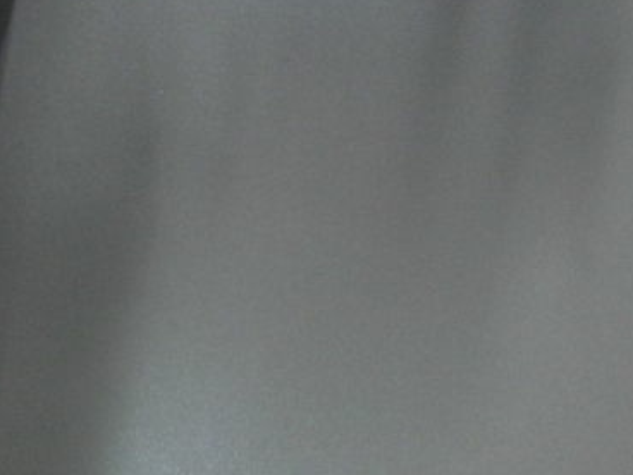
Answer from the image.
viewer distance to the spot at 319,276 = 274 millimetres
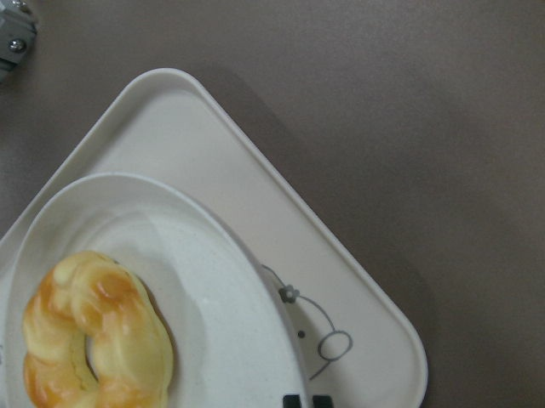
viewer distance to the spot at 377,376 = 188 millimetres
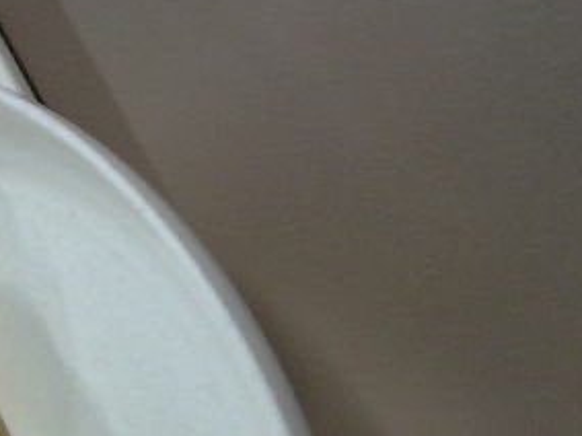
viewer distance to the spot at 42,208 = 207 millimetres
